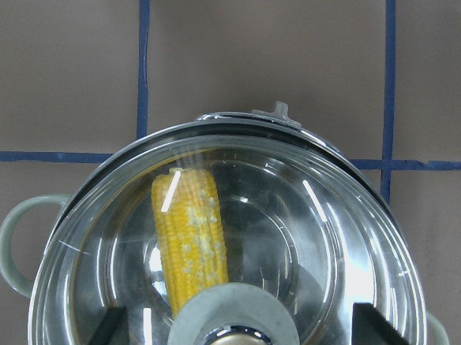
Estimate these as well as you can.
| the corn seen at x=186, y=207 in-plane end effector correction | left 3 cm and up 3 cm |
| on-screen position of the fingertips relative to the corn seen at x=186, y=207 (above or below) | below |
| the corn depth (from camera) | 27 cm |
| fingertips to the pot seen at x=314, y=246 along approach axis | 14 cm |
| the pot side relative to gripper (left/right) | right |
